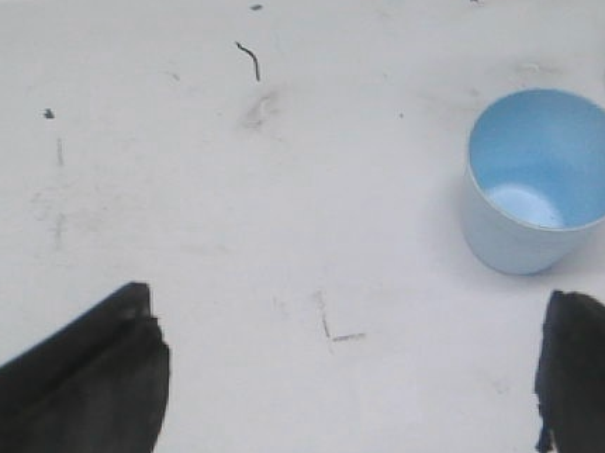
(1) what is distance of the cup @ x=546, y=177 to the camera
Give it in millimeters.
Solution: 370 mm
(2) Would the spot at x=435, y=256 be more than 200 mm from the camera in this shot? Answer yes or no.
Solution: yes
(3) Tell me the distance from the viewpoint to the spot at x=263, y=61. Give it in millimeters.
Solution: 439 mm
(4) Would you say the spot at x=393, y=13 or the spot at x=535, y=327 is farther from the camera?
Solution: the spot at x=393, y=13
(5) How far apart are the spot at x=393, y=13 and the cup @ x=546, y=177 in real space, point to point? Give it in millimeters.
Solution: 159 mm
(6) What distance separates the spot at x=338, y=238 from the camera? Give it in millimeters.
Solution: 384 mm
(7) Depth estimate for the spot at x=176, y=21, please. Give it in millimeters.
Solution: 457 mm
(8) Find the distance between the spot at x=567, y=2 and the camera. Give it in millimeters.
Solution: 442 mm
